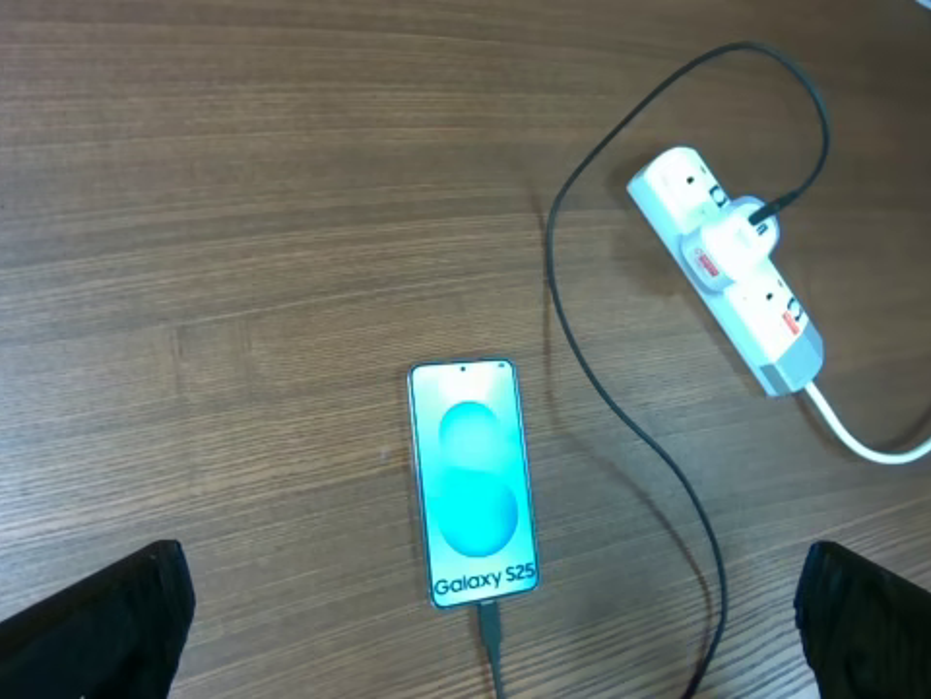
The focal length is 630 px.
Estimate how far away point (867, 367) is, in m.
0.543
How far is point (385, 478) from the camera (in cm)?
37.7
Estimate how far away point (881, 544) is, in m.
0.510
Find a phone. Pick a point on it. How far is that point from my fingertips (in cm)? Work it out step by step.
Where the fingertips would meet: at (495, 574), depth ≈ 9.5 cm
Phone: at (472, 476), depth ≈ 38.8 cm
Ahead = object depth - fingertip depth = 38.8 - 9.5 = 29.3 cm
Right of the fingertips ≈ -1.7 cm
Down from the fingertips ≈ 4.3 cm
Total distance = √(ahead² + right² + down²) = √(29.3² + (-1.7)² + 4.3²) = 29.7 cm
